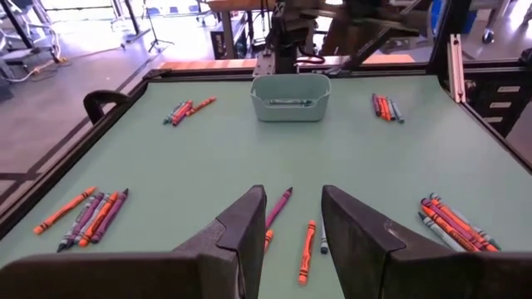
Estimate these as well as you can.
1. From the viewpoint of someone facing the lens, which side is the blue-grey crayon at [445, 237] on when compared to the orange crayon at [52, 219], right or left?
Left
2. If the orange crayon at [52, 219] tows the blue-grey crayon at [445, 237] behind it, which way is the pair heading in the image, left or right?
Left
